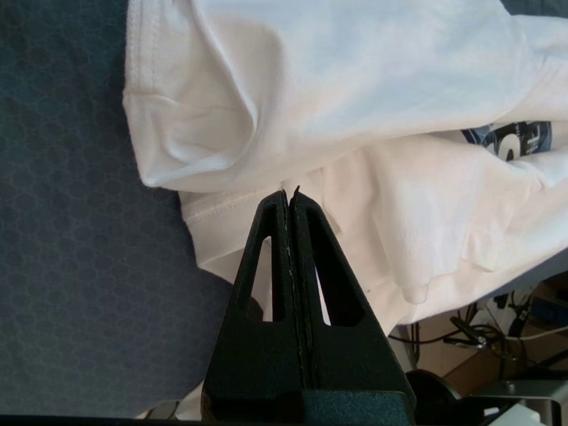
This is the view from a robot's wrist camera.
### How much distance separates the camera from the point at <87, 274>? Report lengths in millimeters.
~154 millimeters.

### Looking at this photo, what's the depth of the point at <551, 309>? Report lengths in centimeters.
~136.9 centimeters.

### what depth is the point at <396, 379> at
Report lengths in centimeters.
~7.5 centimeters.

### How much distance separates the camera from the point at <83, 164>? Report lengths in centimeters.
~14.3 centimeters.

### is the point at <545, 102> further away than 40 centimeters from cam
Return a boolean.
False

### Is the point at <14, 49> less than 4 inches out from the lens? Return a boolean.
False

